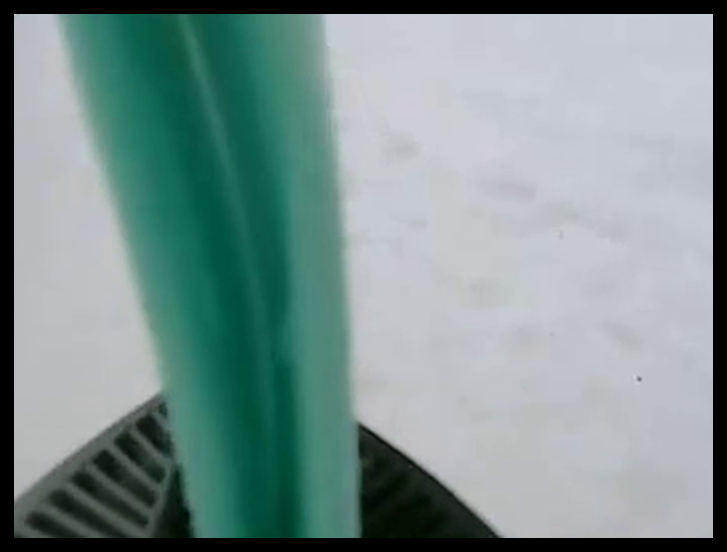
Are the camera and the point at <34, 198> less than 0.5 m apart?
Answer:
Yes.
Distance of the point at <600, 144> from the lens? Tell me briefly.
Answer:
Close to 0.248 m.
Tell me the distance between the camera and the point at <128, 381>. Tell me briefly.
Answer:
That's 0.282 m.
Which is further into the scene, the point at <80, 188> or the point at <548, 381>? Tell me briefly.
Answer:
The point at <80, 188> sits farther back.
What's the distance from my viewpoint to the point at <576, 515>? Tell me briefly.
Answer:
Maybe 0.219 m.
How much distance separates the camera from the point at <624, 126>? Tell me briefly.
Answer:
About 0.248 m.
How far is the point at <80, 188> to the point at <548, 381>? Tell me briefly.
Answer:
approx 0.182 m
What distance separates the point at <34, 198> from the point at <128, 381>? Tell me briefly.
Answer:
About 0.089 m, straight-line.
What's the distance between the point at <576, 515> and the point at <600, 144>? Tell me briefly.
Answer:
Looks like 0.097 m.
